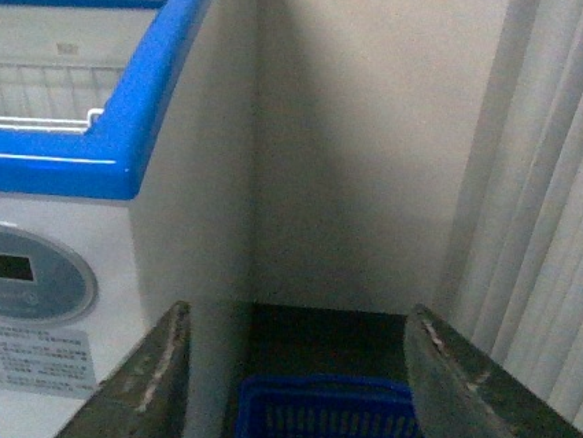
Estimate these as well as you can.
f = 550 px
how much behind pixel <565, 224> is pixel <490, 192>
Answer:
181 mm.
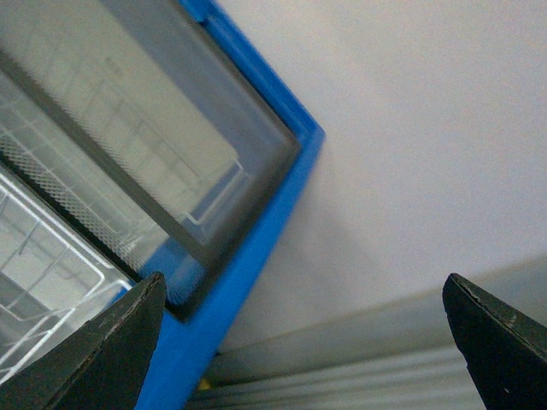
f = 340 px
how much behind pixel <491, 305> is pixel <419, 47>
Answer:
373 mm.
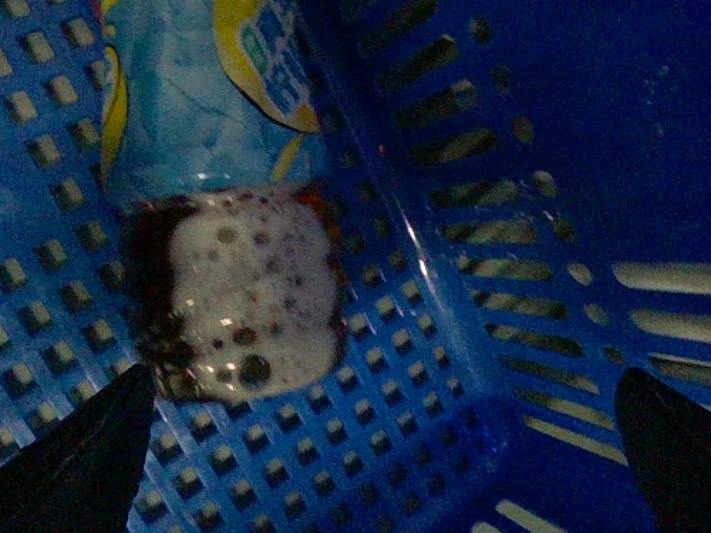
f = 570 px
how much behind pixel <211, 290> is pixel <384, 189>
Answer:
85 mm.
